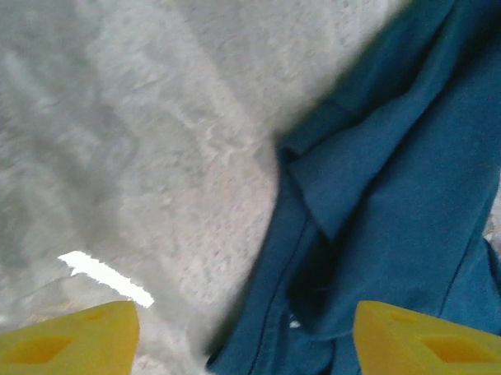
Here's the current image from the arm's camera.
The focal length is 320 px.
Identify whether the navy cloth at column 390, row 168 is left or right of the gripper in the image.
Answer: right
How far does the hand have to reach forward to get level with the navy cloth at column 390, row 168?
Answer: 73 mm
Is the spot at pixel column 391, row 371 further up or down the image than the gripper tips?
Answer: down
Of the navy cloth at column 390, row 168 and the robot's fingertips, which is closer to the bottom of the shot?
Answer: the robot's fingertips
